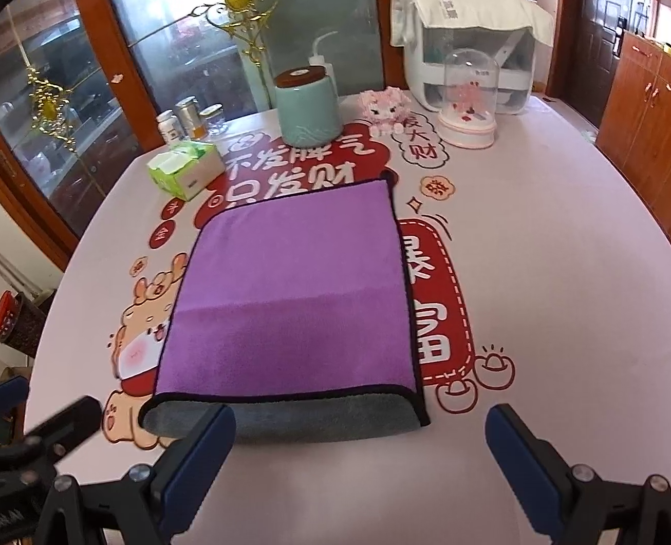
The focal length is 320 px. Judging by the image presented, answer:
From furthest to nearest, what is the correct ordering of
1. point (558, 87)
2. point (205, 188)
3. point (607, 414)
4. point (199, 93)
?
point (558, 87) → point (199, 93) → point (205, 188) → point (607, 414)

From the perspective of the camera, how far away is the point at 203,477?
80 millimetres

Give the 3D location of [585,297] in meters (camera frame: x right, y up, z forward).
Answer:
(0.291, -0.019, 0.283)

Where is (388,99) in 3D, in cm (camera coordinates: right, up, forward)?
(8.4, 30.6, 48.5)

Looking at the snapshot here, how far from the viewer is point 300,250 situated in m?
0.382

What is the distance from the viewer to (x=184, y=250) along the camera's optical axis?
1.428ft

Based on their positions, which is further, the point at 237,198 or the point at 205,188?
the point at 205,188

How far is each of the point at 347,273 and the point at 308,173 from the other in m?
0.221

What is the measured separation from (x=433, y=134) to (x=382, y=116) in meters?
0.098

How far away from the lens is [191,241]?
44.3 cm

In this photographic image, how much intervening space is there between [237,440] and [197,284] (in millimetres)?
210

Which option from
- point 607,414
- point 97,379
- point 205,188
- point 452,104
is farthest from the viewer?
point 205,188

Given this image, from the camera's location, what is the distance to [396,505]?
20.3cm

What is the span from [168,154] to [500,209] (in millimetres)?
581

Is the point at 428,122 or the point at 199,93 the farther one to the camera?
the point at 199,93

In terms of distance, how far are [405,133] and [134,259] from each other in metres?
0.521

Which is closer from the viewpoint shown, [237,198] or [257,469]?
[257,469]

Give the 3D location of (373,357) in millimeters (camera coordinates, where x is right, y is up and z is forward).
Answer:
(36, -80, 285)

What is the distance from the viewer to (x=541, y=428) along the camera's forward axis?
215 mm

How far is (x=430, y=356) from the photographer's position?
0.279 meters

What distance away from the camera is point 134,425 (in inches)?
11.12

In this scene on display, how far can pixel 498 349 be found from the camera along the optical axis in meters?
0.270

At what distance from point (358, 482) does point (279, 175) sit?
452mm
